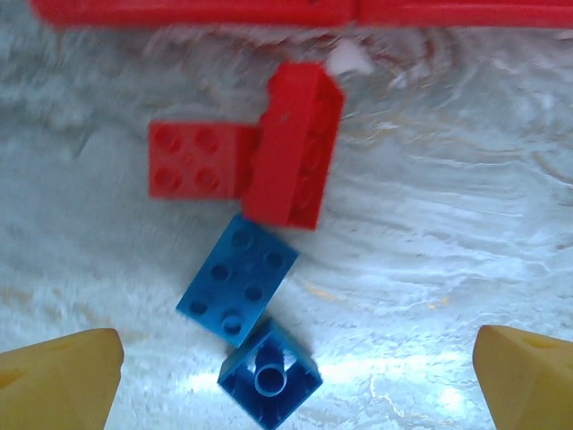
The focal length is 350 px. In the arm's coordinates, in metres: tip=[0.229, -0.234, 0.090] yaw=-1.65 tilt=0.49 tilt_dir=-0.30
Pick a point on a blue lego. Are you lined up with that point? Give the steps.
Blue lego: pixel (247, 264)
Going straight down, the gripper lands at: (277, 293)
Error right in the picture: about -0.014 m
Error up in the picture: about 0.017 m
Picture right, in the arm's axes = (cos(yaw), sin(yaw)) = (cos(-1.65), sin(-1.65)) = (-0.079, -0.997)
Picture up, in the arm's axes = (-sin(yaw), cos(yaw)) = (0.997, -0.079)
Move = error right * picture right + error up * picture up = -0.014 * (-0.079, -0.997) + 0.017 * (0.997, -0.079) = (0.018, 0.013) m
New position = tip + move = (0.229, -0.234) + (0.018, 0.013) = (0.247, -0.221) m
Length of the move = sqrt(0.018^2 + 0.013^2) = 0.022 m
Lined up (within 0.02 m)? 0.022 >= 0.02, so no
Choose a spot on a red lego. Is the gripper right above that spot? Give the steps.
Red lego: pixel (299, 124)
Going straight down, the gripper lands at: (277, 293)
Error right in the picture: about 0.006 m
Error up in the picture: about 0.071 m
Picture right, in the arm's axes = (cos(yaw), sin(yaw)) = (cos(-1.65), sin(-1.65)) = (-0.079, -0.997)
Picture up, in the arm's axes = (-sin(yaw), cos(yaw)) = (0.997, -0.079)
Move = error right * picture right + error up * picture up = 0.006 * (-0.079, -0.997) + 0.071 * (0.997, -0.079) = (0.070, -0.012) m
New position = tip + move = (0.229, -0.234) + (0.070, -0.012) = (0.299, -0.246) m
Length of the move = sqrt(0.070^2 + (-0.012)^2) = 0.071 m
Lined up (within 0.02 m)? 0.071 >= 0.02, so no
